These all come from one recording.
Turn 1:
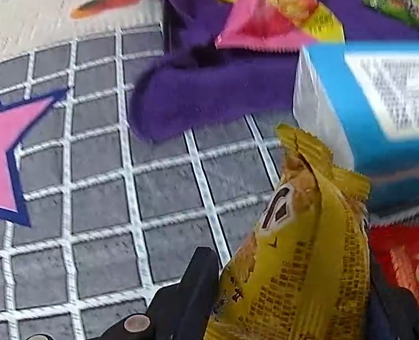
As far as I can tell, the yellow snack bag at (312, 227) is 86 millimetres from the camera.
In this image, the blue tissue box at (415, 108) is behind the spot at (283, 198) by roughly 61 millimetres.
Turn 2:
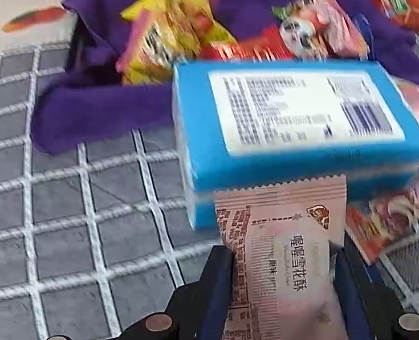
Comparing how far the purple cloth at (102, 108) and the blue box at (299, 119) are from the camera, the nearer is the blue box.
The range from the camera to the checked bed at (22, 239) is 193 millimetres.
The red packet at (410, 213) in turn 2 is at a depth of 194 millimetres.
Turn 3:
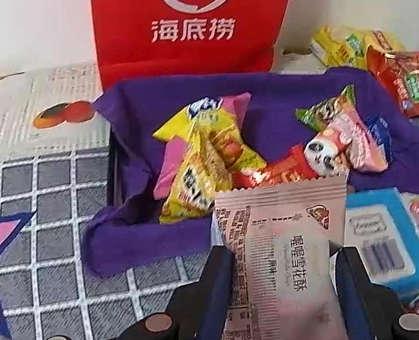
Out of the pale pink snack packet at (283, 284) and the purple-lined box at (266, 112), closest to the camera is the pale pink snack packet.
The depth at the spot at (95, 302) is 249 millimetres.
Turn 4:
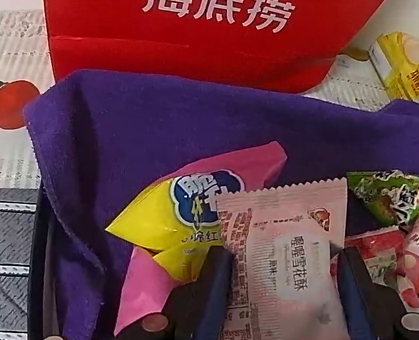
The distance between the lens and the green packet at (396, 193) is 218 millimetres.
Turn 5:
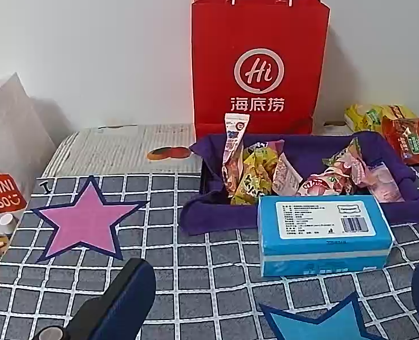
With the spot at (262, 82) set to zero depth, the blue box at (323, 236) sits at -215 millimetres.
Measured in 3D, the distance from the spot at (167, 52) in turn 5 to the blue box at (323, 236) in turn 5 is 479 millimetres.
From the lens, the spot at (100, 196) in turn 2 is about 217 millimetres away.
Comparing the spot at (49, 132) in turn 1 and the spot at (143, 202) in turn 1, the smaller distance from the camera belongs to the spot at (143, 202) in turn 1.
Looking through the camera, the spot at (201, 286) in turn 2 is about 97 millimetres away.
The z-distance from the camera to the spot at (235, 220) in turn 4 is 129 millimetres.
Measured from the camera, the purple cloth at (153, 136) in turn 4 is 232 millimetres away.
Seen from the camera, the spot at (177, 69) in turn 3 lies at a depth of 415 millimetres.
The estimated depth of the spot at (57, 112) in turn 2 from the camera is 224 millimetres.
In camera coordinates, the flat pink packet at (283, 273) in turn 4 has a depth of 114 millimetres.
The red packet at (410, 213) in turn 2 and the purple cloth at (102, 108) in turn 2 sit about 215 millimetres from each other.
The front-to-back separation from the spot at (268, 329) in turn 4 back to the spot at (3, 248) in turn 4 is 69 millimetres.
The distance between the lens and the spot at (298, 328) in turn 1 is 88 millimetres.
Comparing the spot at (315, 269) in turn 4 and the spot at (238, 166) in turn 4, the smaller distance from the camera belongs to the spot at (315, 269) in turn 4.
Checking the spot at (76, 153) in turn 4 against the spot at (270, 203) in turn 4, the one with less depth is the spot at (270, 203) in turn 4.
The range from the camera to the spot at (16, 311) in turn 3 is 236 millimetres.
